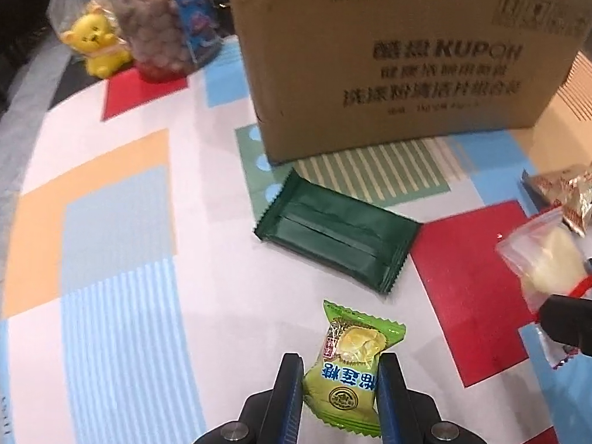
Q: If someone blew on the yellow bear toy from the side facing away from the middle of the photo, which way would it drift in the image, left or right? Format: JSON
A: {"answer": "right"}
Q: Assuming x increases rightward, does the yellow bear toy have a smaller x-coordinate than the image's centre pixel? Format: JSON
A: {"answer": "yes"}
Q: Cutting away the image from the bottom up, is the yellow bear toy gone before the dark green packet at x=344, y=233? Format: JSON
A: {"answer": "no"}
